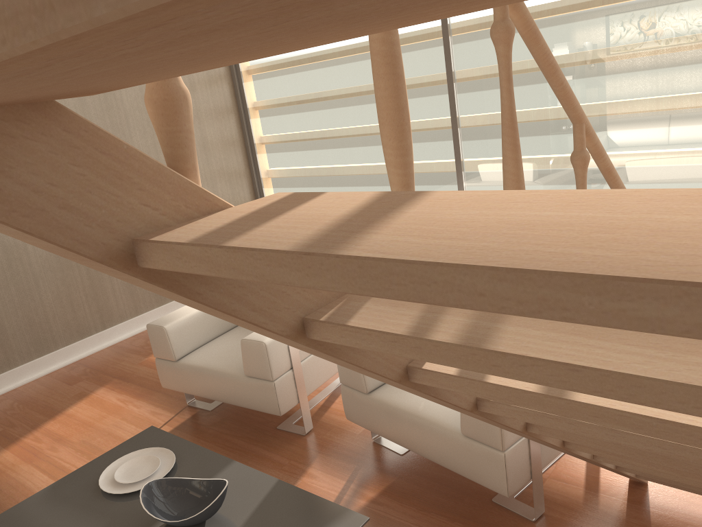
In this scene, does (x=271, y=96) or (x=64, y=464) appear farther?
(x=271, y=96)

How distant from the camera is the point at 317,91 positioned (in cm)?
494

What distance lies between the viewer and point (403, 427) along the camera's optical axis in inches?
96.5

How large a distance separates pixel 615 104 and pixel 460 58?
1.05 metres

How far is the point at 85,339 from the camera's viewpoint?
4.58m

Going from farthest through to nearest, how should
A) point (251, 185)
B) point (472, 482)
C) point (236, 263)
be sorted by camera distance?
point (251, 185), point (472, 482), point (236, 263)

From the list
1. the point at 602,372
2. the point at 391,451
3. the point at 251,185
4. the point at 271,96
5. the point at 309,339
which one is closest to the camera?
the point at 602,372

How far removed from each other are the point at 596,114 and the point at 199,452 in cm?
290

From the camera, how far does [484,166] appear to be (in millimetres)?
4185

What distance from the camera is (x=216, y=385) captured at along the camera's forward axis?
3087 millimetres

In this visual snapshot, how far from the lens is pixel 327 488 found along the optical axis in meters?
2.63

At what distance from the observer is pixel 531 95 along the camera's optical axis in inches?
151

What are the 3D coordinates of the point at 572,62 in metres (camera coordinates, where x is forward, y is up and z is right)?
(3.61, 1.20, 1.31)

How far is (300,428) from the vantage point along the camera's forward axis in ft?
10.2

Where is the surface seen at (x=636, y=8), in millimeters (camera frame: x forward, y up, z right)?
(3319, 1391, 1559)

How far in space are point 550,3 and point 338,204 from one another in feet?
11.6

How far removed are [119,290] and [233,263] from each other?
15.1 feet

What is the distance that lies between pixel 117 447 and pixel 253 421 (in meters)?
0.80

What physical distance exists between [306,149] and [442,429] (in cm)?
342

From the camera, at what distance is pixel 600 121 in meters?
3.62

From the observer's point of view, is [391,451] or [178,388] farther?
[178,388]

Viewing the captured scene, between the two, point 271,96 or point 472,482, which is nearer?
point 472,482

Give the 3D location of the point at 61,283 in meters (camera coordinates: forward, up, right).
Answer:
(4.42, -0.15, -2.11)
